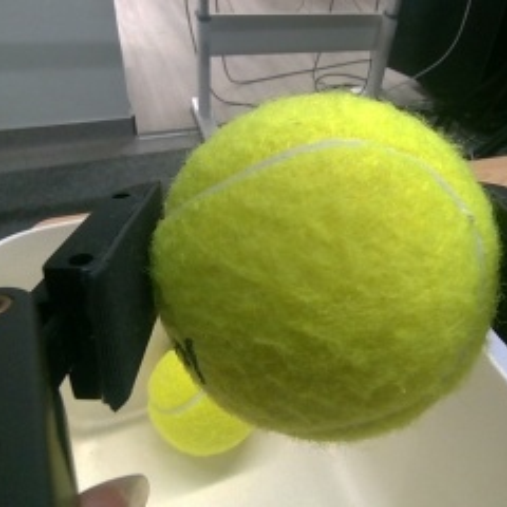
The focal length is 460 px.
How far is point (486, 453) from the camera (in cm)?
17.6
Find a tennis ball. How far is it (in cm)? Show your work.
Pixel: (201, 429)
Endpoints: (150, 378), (224, 450)
Apparent span = sqrt((224 - 150)^2 + (450 - 378)^2) = 103 px
Actual span: about 5.8 cm
Depth = focal length * actual span / apparent span = 460 * 5.8 / 103 = 25.9 cm
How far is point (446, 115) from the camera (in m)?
2.041
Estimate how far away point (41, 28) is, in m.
1.321
